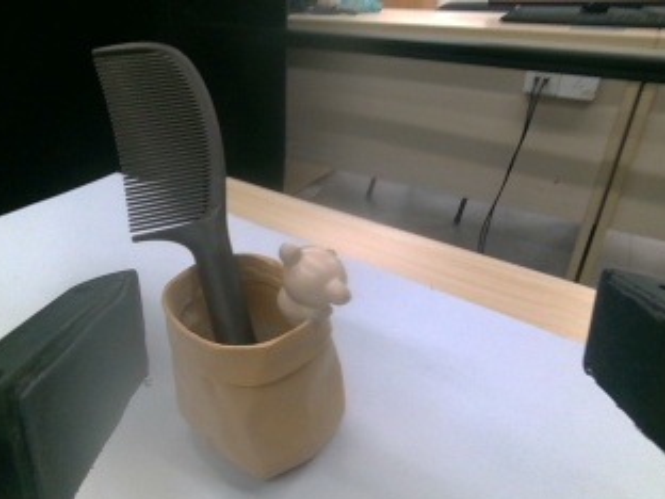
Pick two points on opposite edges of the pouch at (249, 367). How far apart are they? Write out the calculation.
Actual size ≈ 7.5 cm
Opposite edges: (176, 386), (333, 346)
Apparent size = √((333 − 176)² + (386 − 346)²) = 162 px
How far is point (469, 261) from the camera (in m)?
0.408
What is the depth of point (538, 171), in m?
1.313
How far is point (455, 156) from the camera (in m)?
1.441
